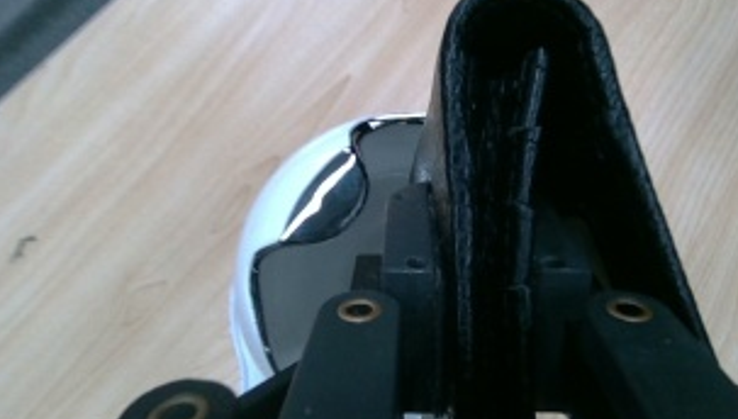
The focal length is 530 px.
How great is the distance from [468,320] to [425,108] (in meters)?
0.268

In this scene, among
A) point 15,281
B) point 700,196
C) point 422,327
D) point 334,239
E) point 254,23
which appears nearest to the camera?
point 422,327

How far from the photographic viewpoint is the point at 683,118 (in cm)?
30.9

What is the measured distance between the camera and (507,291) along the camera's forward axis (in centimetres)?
7.8

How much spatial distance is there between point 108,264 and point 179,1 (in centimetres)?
19.4

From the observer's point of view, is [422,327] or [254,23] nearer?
[422,327]

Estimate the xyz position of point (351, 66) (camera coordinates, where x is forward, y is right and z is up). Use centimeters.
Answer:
(35.1, -1.0, 9.5)

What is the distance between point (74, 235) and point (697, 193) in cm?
37.3

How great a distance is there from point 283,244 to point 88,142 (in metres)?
0.230

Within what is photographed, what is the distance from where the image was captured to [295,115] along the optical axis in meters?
0.344

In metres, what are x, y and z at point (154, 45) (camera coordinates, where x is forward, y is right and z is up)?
(0.377, -0.148, 0.115)

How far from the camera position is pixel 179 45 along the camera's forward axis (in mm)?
375

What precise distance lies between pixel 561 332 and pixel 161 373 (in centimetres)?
27.3

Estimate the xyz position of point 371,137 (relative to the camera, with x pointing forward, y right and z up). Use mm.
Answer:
(208, 2, 28)

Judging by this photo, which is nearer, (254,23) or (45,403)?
(45,403)

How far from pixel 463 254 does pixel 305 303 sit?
11.8 cm

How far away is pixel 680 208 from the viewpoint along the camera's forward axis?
291 millimetres

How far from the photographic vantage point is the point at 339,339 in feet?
0.222

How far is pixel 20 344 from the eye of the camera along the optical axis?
316 mm

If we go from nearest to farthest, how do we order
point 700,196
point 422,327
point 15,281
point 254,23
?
point 422,327 < point 700,196 < point 15,281 < point 254,23

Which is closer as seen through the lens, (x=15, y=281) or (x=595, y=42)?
(x=595, y=42)

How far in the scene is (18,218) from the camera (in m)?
0.344

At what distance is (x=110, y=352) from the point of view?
0.308 metres
